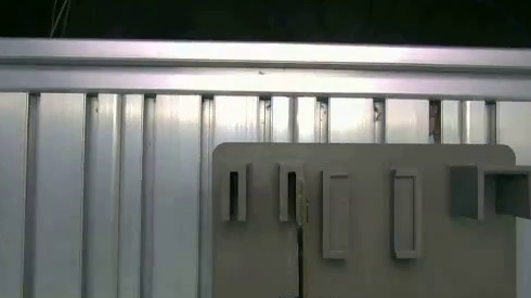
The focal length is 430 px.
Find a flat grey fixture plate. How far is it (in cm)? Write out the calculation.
Location: (365, 297)
Edges: (213, 247), (514, 249)
Span in pixels = √((514 - 213)² + (249 - 247)²) = 301 px
Actual span ≈ 20.5 cm
Distance from the camera = focal length × actual span / span in pixels = 430 × 20.5 / 301 = 29.3 cm
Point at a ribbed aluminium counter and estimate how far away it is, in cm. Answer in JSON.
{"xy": [63, 211], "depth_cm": 29.1}
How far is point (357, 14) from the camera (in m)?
1.14
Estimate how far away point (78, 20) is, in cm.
113.1
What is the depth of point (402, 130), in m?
0.30
